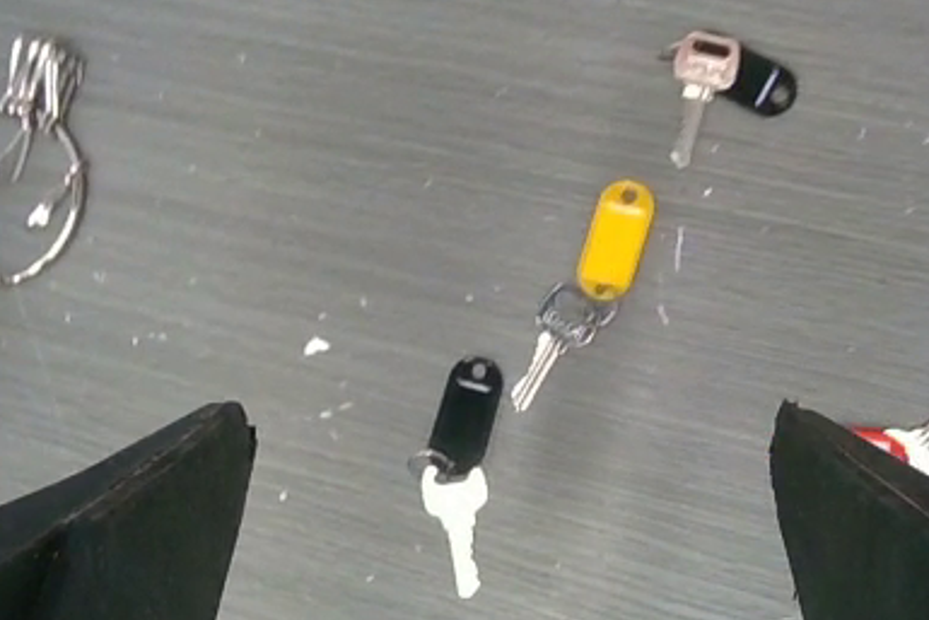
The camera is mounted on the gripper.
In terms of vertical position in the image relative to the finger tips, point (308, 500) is further down.
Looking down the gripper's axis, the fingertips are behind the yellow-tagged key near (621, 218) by 19 cm.
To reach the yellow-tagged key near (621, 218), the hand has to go right.
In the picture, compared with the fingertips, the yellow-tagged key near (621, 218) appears higher.
